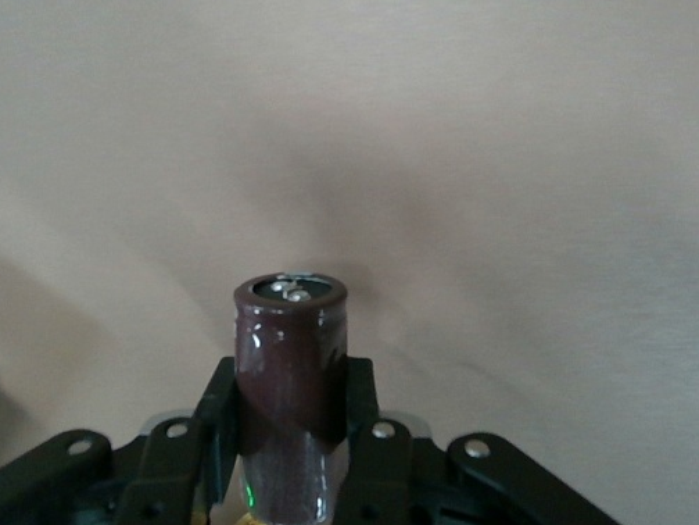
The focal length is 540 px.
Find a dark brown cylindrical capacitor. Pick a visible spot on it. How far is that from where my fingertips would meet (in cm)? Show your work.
Where the fingertips would meet: pixel (293, 408), depth ~ 16.4 cm
Dark brown cylindrical capacitor: pixel (290, 313), depth ~ 13.0 cm
Forward = object depth - fingertip depth = 13.0 - 16.4 = -3.4 cm
Right of the fingertips ~ 0.1 cm
Down from the fingertips ~ -3.6 cm
Total distance = sqrt(forward**2 + right**2 + down**2) = sqrt((-3.4)**2 + 0.1**2 + (-3.6)**2) = 5.0 cm
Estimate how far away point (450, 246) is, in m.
0.172
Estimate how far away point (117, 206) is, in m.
0.194
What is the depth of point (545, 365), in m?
0.173
